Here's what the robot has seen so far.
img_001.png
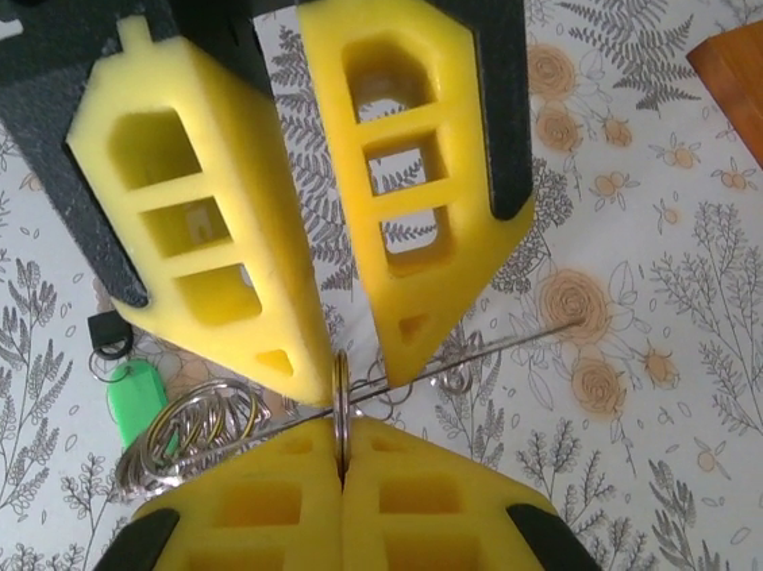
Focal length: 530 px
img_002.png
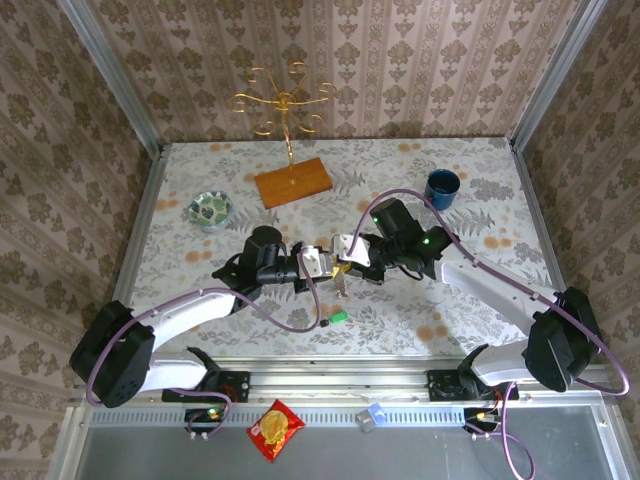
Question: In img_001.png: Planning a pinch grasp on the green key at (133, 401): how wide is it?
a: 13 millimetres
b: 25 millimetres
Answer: b

